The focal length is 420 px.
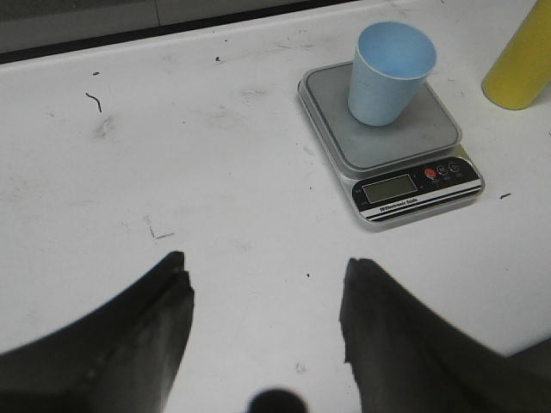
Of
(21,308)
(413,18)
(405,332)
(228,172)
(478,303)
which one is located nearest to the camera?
(405,332)

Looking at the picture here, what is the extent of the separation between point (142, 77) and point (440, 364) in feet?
1.66

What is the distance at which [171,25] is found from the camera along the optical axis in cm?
55.8

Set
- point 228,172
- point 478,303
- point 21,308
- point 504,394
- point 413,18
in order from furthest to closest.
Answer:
point 413,18 → point 228,172 → point 478,303 → point 21,308 → point 504,394

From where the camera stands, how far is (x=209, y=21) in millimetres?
570

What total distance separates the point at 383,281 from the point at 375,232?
0.34m

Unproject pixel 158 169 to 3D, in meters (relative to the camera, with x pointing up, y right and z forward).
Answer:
(0.018, -0.124, 0.447)

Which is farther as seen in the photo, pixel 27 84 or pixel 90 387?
pixel 27 84

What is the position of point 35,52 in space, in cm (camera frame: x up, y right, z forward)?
(16.4, -29.3, 51.9)

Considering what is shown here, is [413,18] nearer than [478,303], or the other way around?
[478,303]

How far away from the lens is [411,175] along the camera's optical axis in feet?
1.44

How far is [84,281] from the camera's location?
0.38 m

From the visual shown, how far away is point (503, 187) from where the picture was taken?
0.47 metres

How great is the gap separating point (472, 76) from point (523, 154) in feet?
0.42

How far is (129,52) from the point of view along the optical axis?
0.53 metres

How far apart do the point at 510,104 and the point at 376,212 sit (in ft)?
0.82

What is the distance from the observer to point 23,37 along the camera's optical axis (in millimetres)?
499

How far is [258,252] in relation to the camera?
1.337 ft

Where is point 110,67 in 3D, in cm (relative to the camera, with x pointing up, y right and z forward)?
(14.6, -20.1, 51.6)

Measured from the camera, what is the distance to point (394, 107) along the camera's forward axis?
41.7cm

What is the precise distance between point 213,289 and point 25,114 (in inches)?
11.55

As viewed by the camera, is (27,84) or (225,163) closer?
(225,163)

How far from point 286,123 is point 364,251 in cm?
17.4
